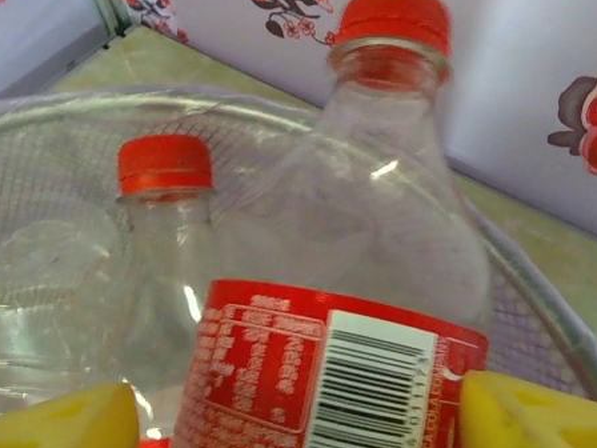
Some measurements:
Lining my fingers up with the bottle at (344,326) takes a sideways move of 0.3 inches to the right.
